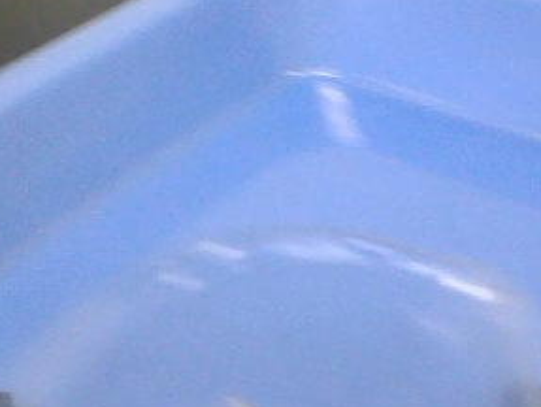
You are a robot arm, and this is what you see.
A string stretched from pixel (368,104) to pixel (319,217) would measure 3.6 cm.
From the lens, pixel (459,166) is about 20.6 cm away.
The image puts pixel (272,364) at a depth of 14.0 cm.
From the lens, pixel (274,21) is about 22.7 cm away.
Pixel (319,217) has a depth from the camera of 20.3 cm.
